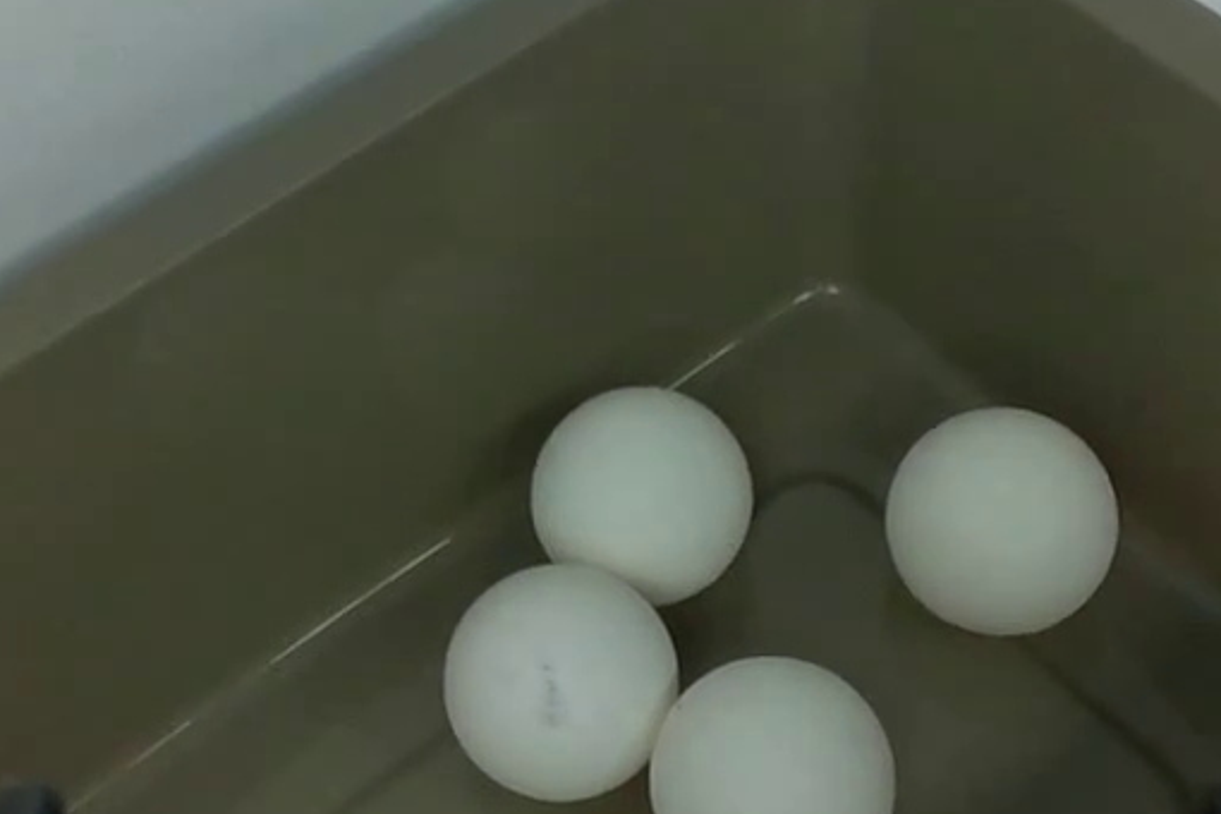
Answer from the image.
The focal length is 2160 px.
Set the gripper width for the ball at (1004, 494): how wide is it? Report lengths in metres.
about 0.040 metres

